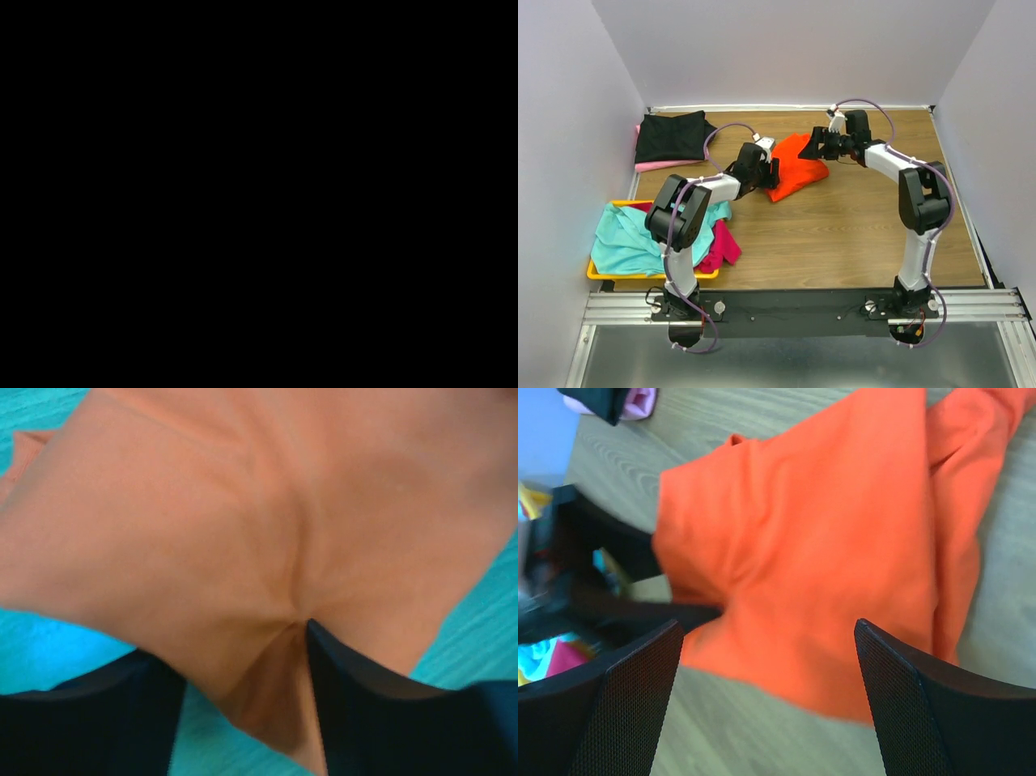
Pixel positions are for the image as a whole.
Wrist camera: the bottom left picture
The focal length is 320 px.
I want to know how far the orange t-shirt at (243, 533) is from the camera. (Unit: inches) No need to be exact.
Estimated at 5in.

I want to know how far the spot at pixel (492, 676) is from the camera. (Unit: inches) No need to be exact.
Estimated at 8in.

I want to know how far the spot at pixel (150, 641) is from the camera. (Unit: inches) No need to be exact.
Estimated at 4in.

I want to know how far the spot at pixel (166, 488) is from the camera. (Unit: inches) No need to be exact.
Estimated at 5in.

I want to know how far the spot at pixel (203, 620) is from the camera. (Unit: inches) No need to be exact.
Estimated at 5in.

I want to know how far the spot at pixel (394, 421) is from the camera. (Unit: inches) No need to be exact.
Estimated at 6in.

